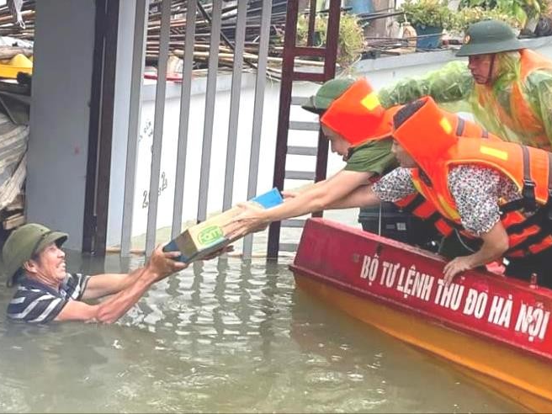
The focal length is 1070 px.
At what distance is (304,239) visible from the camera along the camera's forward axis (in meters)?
7.33

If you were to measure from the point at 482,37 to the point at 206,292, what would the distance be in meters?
2.59

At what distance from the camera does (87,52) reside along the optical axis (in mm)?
8015

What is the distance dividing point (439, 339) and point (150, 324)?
1702 mm

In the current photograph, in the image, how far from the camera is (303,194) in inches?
239

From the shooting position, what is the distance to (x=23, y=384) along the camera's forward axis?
5.26 meters

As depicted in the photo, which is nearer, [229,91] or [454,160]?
[454,160]

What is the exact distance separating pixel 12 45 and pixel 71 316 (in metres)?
5.71

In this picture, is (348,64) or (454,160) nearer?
(454,160)

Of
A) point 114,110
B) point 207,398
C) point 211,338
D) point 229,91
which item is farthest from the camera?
point 229,91

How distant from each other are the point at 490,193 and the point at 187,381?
1791mm

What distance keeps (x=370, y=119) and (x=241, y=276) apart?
83.4 inches

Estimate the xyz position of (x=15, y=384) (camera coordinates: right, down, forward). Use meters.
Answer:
(-1.27, 0.87, 5.25)

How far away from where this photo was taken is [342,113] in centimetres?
615

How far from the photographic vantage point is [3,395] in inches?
200

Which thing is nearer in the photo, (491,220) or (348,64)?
(491,220)

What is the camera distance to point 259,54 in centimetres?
837

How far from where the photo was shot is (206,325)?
6485 millimetres

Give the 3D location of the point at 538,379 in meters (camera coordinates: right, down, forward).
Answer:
(1.33, 0.87, 5.41)

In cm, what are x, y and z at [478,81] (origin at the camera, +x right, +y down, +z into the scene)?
(118, -74, 627)

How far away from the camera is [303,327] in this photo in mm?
6514

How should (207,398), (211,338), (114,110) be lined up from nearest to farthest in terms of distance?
1. (207,398)
2. (211,338)
3. (114,110)

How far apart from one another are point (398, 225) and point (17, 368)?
9.24 feet
